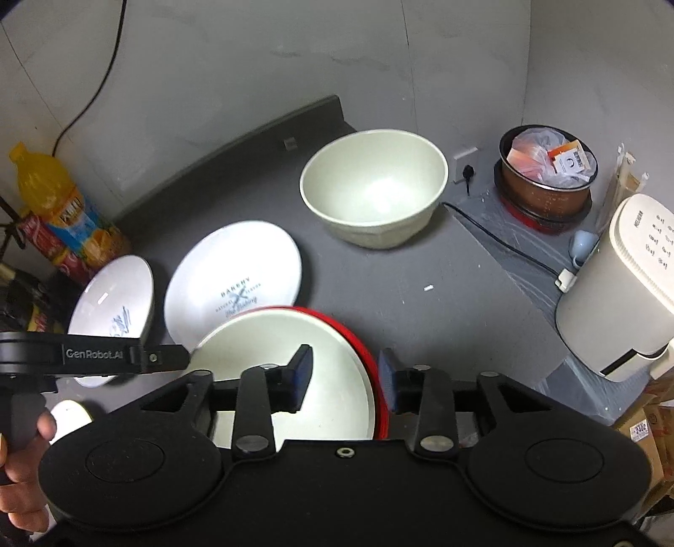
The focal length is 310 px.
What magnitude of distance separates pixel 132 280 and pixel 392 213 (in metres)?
0.364

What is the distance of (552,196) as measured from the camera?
48.3cm

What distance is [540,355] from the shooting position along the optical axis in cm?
23.3

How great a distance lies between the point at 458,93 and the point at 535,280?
1.377ft

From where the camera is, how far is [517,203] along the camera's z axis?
56.0cm

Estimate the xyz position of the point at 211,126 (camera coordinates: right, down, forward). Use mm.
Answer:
(-210, -234, 408)

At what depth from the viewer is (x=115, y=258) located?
0.390 meters

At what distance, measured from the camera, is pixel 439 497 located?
4.1 cm

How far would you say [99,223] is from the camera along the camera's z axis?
35.2cm

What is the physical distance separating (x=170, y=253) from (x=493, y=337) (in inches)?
16.86

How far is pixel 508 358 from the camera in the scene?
240 mm

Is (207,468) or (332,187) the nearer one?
(207,468)

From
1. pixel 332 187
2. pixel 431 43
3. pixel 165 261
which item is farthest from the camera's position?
pixel 431 43

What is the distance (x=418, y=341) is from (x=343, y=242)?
0.456 ft

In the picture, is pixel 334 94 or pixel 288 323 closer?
pixel 288 323

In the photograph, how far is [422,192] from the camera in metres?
0.327

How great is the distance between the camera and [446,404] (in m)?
0.071

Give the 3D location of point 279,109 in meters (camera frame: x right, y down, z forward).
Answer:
(-0.109, -0.269, 0.440)

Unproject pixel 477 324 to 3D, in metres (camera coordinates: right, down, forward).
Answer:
(0.118, 0.043, 0.263)

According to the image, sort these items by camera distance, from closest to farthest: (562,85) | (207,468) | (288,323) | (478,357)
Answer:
1. (207,468)
2. (288,323)
3. (478,357)
4. (562,85)

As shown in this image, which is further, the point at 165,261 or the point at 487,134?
the point at 487,134

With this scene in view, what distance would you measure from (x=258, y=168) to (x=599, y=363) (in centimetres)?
63.9

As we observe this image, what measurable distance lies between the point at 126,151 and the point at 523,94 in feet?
2.954
